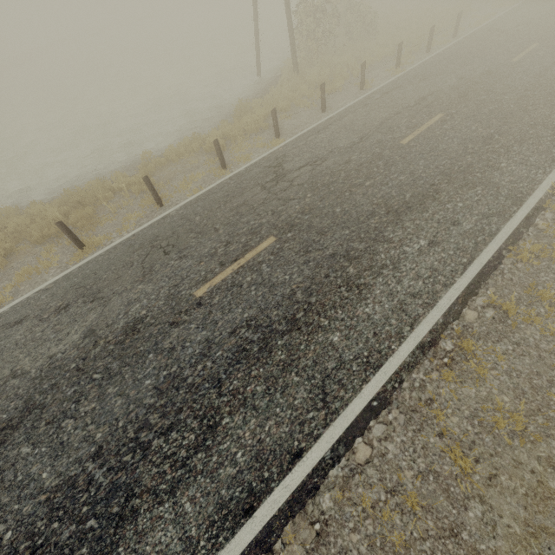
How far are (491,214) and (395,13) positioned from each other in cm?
2238

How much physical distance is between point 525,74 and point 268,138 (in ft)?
30.9

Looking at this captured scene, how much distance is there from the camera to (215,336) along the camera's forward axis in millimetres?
5102

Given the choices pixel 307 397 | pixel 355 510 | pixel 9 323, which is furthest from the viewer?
pixel 9 323

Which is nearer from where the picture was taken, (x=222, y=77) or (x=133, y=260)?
(x=133, y=260)

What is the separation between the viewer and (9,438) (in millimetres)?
4523

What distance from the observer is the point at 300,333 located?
16.0ft

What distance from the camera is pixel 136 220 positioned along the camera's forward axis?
340 inches

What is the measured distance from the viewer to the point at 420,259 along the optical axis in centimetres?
550

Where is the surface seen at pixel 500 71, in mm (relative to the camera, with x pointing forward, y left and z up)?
(10352, -8330, 7683)

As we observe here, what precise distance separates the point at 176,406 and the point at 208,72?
2454 cm

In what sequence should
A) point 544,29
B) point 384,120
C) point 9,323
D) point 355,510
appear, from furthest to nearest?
point 544,29, point 384,120, point 9,323, point 355,510

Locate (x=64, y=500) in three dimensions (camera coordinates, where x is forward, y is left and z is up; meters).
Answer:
(3.84, 2.95, -3.09)

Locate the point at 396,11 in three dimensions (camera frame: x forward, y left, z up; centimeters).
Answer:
(2092, -899, 2004)

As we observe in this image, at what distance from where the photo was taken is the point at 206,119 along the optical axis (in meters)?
14.1

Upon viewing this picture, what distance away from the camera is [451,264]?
17.6 ft

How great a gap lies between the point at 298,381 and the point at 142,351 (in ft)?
9.70

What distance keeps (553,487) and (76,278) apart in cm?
944

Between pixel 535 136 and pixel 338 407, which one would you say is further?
pixel 535 136

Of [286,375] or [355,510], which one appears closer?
[355,510]

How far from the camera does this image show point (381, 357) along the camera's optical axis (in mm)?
4441
